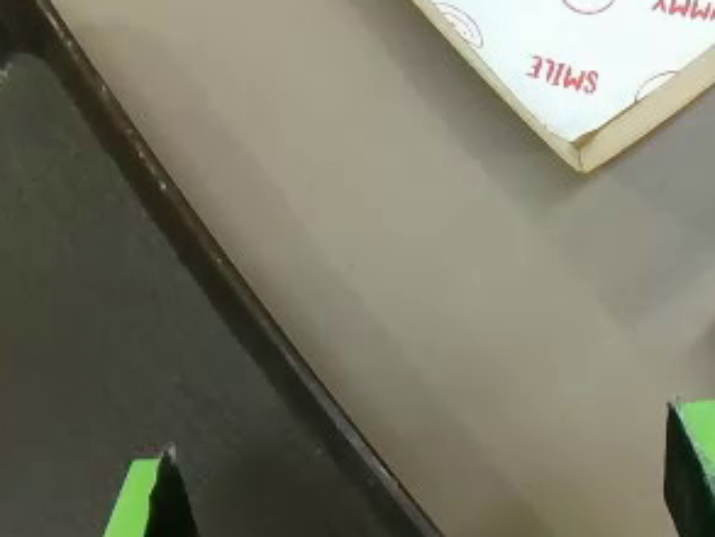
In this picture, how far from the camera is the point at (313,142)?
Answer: It's about 256 mm away.
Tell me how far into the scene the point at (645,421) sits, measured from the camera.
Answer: The point at (645,421) sits about 235 mm away.
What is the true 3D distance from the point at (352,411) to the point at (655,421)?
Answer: Best guess: 85 mm.
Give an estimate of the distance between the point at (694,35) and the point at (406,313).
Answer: Roughly 115 mm.
